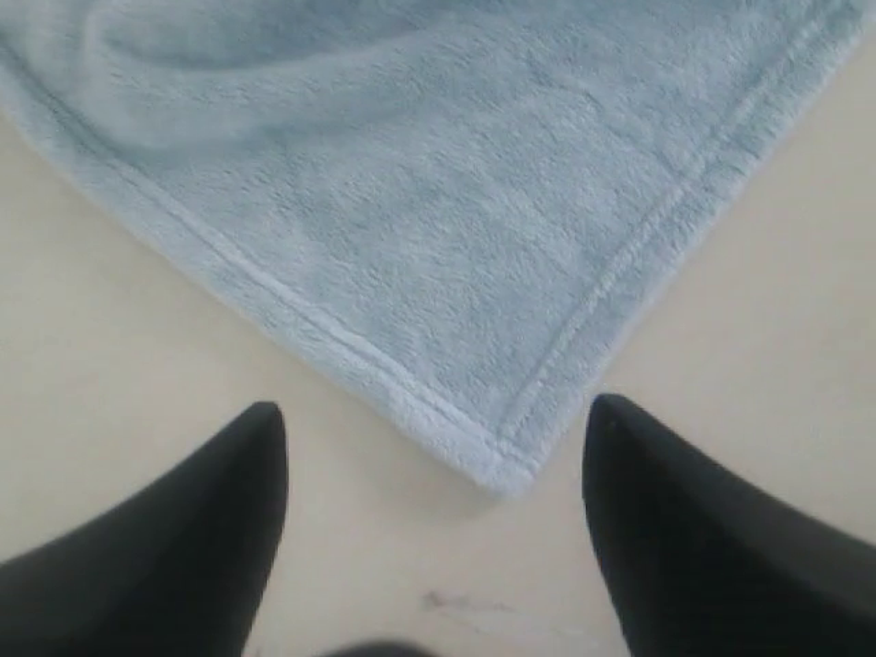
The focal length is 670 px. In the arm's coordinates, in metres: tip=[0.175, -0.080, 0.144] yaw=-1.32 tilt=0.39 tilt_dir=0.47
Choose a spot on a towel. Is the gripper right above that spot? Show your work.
Towel: at (445, 195)
Where the gripper would land: (471, 384)
Offset right in the picture ≈ -0.011 m
Offset up in the picture ≈ 0.077 m
Picture right, in the arm's axes = (cos(yaw), sin(yaw)) = (cos(-1.32), sin(-1.32)) = (0.248, -0.969)
Picture up, in the arm's axes = (-sin(yaw), cos(yaw)) = (0.969, 0.248)
Move = offset right × picture right + offset up × picture up = -0.011 × (0.248, -0.969) + 0.077 × (0.969, 0.248) = (0.072, 0.030) m
Target = tip + move = (0.175, -0.080) + (0.072, 0.030) = (0.247, -0.050) m
Distance to move = √(0.072² + 0.030²) = 0.078 m
Lined up (within 0.02 m)? 0.078 ≥ 0.02, so no
